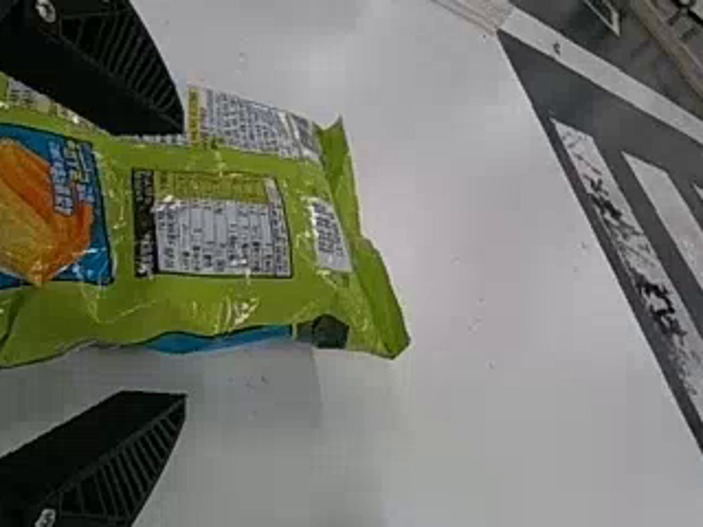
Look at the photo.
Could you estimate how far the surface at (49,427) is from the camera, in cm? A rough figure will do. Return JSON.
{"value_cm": 18}
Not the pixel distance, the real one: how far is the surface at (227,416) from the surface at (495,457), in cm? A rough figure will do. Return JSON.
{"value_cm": 16}
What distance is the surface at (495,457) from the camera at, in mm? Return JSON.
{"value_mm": 281}
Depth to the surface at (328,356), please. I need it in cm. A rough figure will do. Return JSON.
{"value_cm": 26}
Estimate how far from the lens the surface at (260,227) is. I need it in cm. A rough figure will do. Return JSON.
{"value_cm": 22}
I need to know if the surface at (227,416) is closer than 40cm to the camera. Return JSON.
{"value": true}
